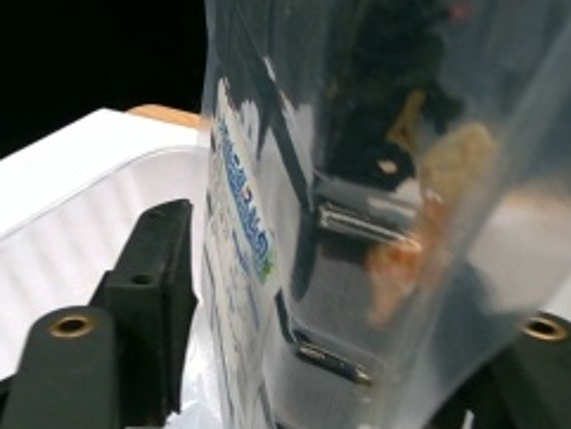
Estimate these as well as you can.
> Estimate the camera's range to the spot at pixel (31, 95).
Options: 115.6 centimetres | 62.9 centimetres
115.6 centimetres
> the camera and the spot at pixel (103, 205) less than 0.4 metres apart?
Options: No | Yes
Yes
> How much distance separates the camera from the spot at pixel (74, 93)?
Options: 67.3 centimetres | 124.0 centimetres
124.0 centimetres
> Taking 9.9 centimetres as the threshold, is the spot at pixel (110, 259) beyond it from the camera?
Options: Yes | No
Yes
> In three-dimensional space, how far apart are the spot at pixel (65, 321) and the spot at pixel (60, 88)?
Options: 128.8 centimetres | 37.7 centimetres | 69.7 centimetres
128.8 centimetres
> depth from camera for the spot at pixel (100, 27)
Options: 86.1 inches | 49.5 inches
49.5 inches
